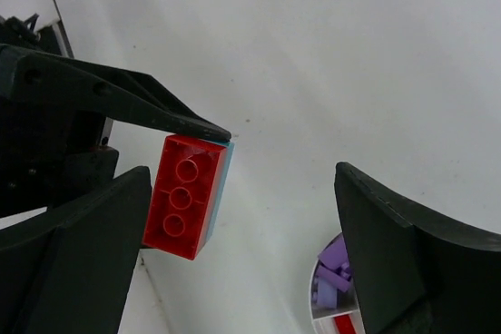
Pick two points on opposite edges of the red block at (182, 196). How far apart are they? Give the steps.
Physical size ≈ 6.6 cm
Opposite edges: (169, 252), (197, 139)
Apparent size = √((197 - 169)² + (252 - 139)²) = 116 px
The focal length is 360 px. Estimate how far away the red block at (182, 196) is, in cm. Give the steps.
Distance = focal length · physical size / apparent size = 360 · 6.6 / 116 = 20.5 cm
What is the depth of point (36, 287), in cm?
7.2
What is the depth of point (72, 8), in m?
0.650
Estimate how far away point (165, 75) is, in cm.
55.8
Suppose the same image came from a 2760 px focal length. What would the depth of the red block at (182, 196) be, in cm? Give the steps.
Distance = focal length · physical size / apparent size = 2760 · 6.6 / 116 = 157.0 cm
